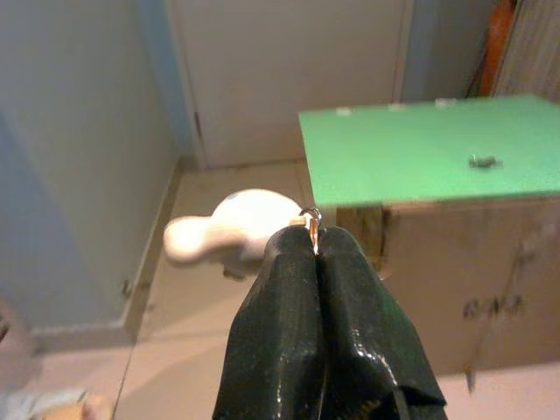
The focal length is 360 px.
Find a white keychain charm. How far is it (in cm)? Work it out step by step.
Pixel: (229, 227)
Edges: (174, 263), (300, 209)
Apparent size = sqrt((300 - 174)^2 + (263 - 209)^2) = 137 px
Physical size: about 4.3 cm
Distance from the camera = focal length * physical size / apparent size = 360 * 4.3 / 137 = 11.3 cm
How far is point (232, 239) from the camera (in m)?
0.107
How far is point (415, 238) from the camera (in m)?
0.529
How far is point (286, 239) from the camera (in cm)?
8.2
